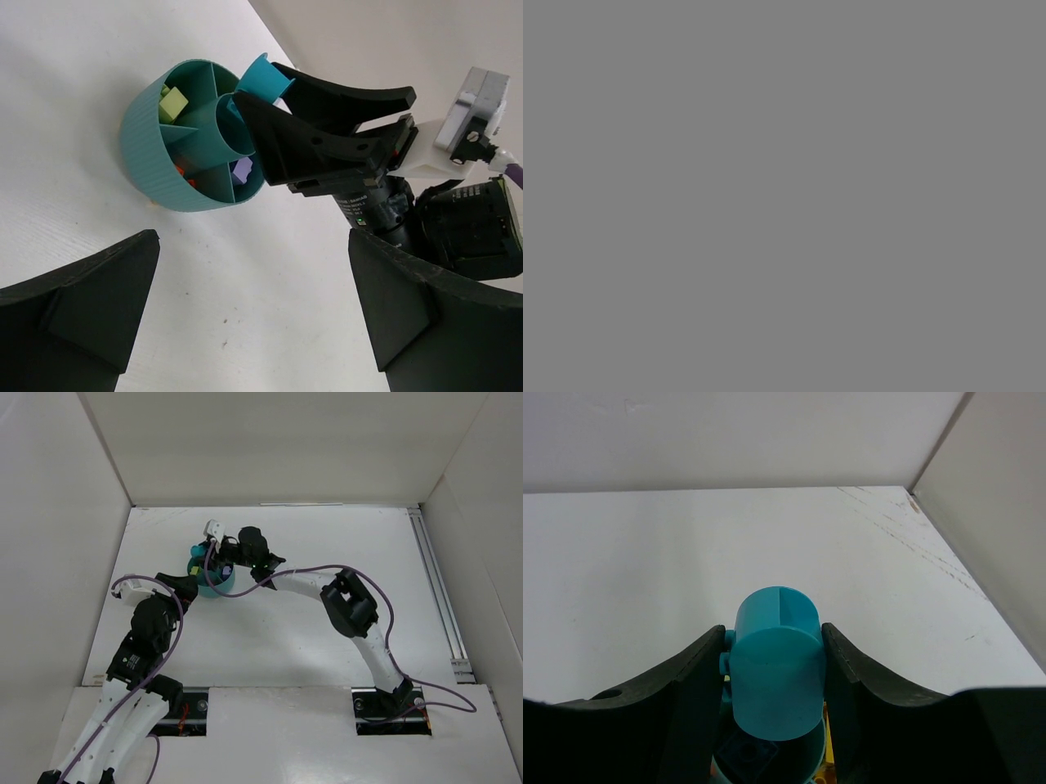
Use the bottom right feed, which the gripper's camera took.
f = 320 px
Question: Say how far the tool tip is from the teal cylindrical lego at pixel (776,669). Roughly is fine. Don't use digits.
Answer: one inch

